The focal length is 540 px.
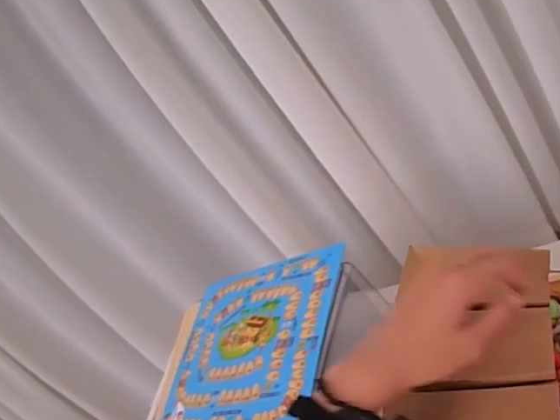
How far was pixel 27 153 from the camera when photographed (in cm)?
108.1

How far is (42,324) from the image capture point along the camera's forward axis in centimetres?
129.3

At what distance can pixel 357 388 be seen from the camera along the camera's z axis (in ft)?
1.180

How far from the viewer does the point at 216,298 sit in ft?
2.779

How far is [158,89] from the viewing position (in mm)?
955
